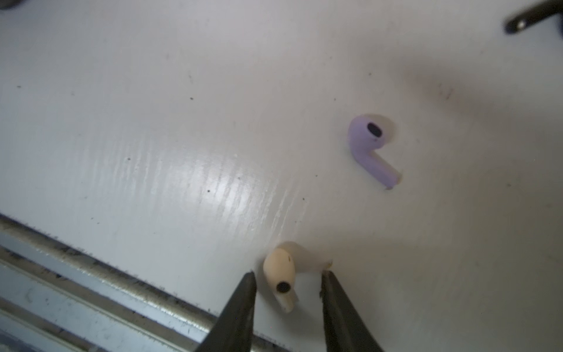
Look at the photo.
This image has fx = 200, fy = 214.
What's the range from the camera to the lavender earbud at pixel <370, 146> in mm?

around 78 mm

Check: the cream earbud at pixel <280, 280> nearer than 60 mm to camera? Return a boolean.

false

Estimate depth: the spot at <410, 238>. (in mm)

around 91 mm

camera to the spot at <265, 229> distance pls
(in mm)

around 97 mm

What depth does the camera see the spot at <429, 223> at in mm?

around 90 mm

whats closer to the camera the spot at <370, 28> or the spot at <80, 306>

the spot at <370, 28>

